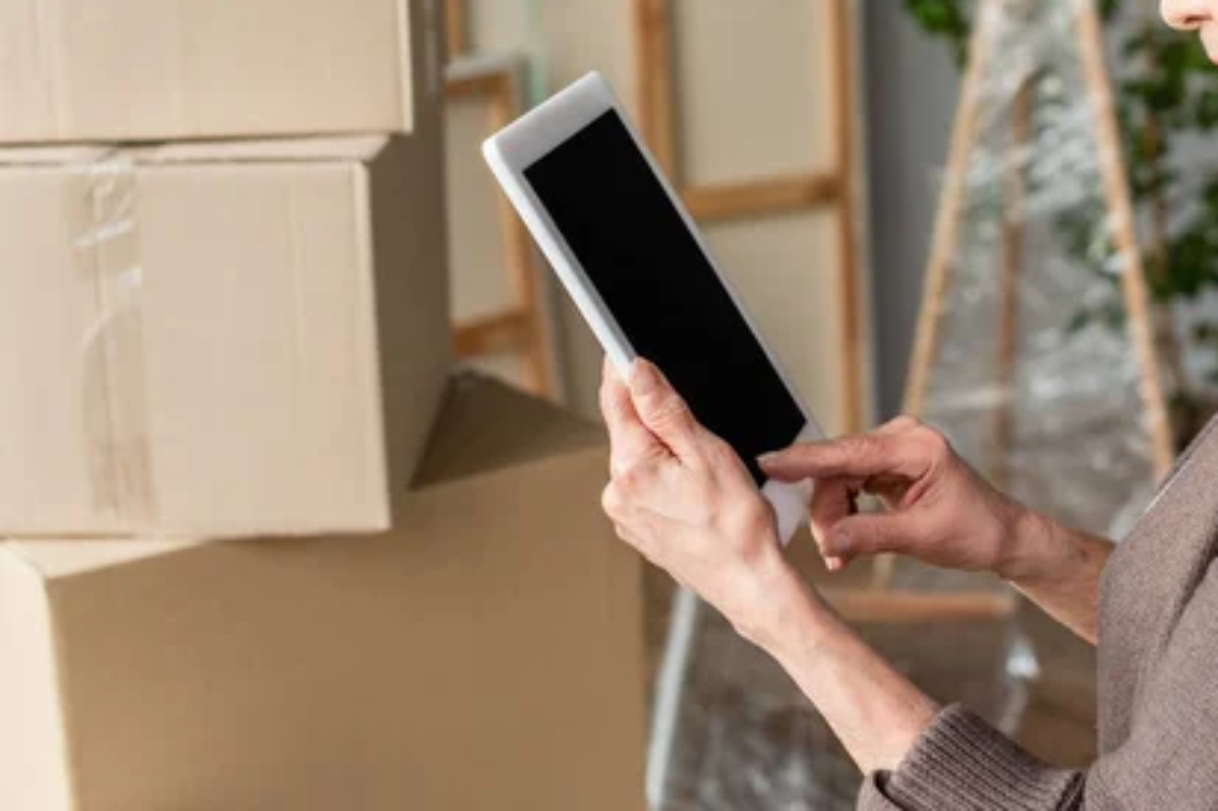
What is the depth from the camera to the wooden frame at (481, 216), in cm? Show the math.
Opposite edges: (479, 56), (518, 387)
Physical span across the view ≈ 35.8 cm
Span in the image = √((518 − 479)² + (387 − 56)²) = 333 px
Focal length ≈ 4050 px
Distance = focal length × physical span ÷ span in the image = 4050 × 35.8 ÷ 333 = 435.4 cm
